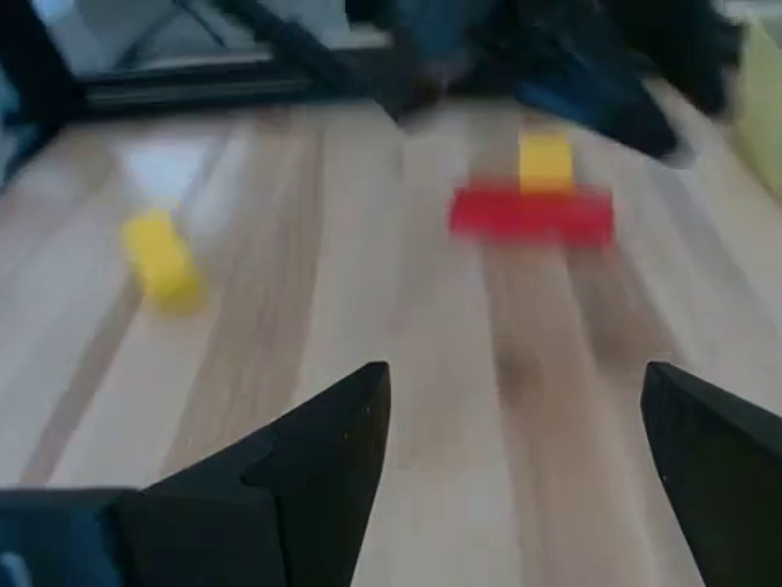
If the gripper were lined up over the yellow bar located at x=162, y=258 but meant to reach the red bar located at x=533, y=214, which way should it shift in the image, right or left? Format: JSON
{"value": "right"}
In a NumPy image array indexed as img[row, col] with row 0 at the top, is the row index of the yellow block located at x=544, y=160 larger than that of the yellow bar located at x=162, y=258? Format: JSON
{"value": "no"}
If you average the pixel positions of the yellow bar located at x=162, y=258 and the red bar located at x=533, y=214, is the result to the right or left of the red bar located at x=533, y=214? Format: JSON
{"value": "left"}
If one sentence says the yellow block located at x=544, y=160 is not left of centre and another says the yellow block located at x=544, y=160 is not right of centre, which sentence is wrong, the first or the second? Format: JSON
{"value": "the second"}
Which thirds line would the yellow block located at x=544, y=160 have to cross the centre of the frame to reach: left or right? Format: JSON
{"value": "left"}
